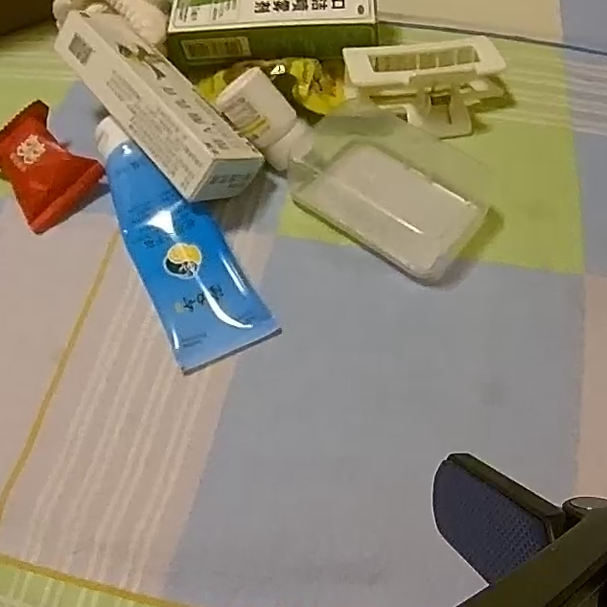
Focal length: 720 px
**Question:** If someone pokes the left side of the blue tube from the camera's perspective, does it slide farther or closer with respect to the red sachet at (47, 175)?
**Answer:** Farther

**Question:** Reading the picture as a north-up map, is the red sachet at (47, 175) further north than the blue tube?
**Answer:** Yes

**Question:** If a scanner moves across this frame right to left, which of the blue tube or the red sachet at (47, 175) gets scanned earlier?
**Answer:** The blue tube

